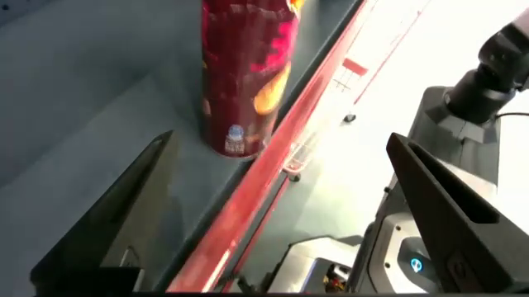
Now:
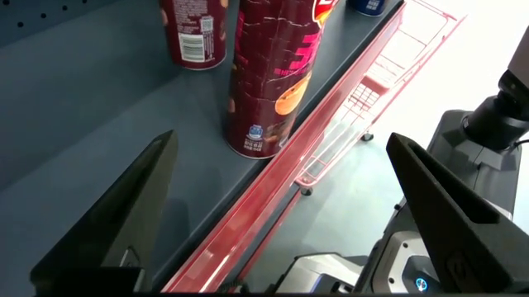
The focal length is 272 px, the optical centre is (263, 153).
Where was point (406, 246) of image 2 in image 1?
[399, 229]
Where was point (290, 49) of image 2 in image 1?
[265, 42]
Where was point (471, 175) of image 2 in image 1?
[456, 150]
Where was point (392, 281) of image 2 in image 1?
[388, 266]
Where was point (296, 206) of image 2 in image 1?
[286, 193]
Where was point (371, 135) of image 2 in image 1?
[353, 116]
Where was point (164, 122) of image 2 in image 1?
[136, 128]
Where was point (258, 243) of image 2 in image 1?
[251, 234]
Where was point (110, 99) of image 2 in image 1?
[72, 108]
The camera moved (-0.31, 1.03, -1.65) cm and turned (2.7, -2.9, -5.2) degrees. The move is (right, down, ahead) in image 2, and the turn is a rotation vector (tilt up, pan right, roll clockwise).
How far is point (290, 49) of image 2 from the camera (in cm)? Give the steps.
Same point in image 1: (265, 42)
Lens distortion: small
Without the rotation = (265, 42) rotated by (-2.7, 2.9, 5.2) degrees = (288, 58)
Parallax in y = 58 − 49 = 9 px, too small to triangulate
Depth ≈ 16.7 cm
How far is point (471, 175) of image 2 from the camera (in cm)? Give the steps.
Same point in image 1: (456, 150)
Lens distortion: small
Without the rotation = (456, 150) rotated by (-2.7, 2.9, 5.2) degrees = (477, 182)
Parallax in y = 182 − 175 = 7 px, too small to triangulate
Depth ≈ 46.7 cm
